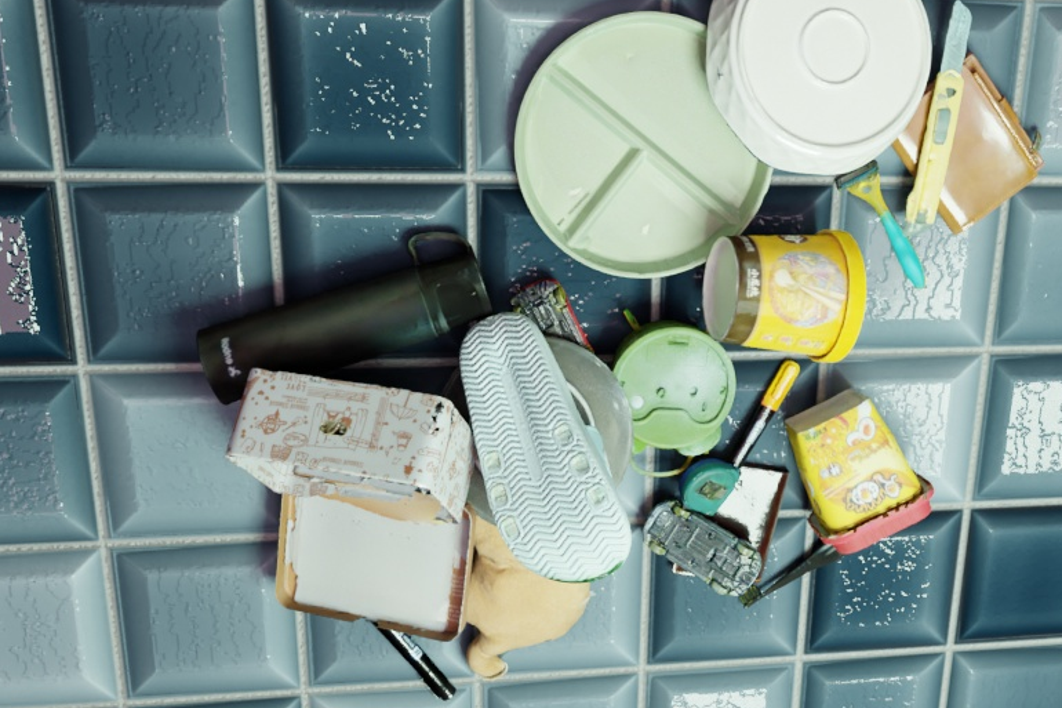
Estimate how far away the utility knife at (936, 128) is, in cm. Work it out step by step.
Edge pixels: (966, 5), (915, 231)
True span across the view ≈ 20.6 cm
Span in pixels = √((966 - 915)² + (231 - 5)²) = 232 px
Focal length ≈ 1270 px
Distance = focal length · true span / span in pixels = 1270 · 20.6 / 232 = 112.8 cm
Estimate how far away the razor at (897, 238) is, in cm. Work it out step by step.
Edge pixels: (862, 166), (915, 288)
True span across the view ≈ 12.3 cm
Span in pixels = √((915 - 862)² + (288 - 166)²) = 133 px
Distance = focal length · true span / span in pixels = 1270 · 12.3 / 133 = 117.5 cm
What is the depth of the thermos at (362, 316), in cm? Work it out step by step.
Edge pixels: (208, 384), (478, 262)
True span across the view ≈ 25.6 cm
Span in pixels = √((478 - 208)² + (384 - 262)²) = 296 px
Distance = focal length · true span / span in pixels = 1270 · 25.6 / 296 = 109.8 cm
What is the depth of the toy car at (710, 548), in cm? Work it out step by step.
Edge pixels: (649, 515), (757, 580)
True span across the view ≈ 12.2 cm
Span in pixels = √((757 - 649)² + (580 - 515)²) = 126 px
Distance = focal length · true span / span in pixels = 1270 · 12.2 / 126 = 123.0 cm
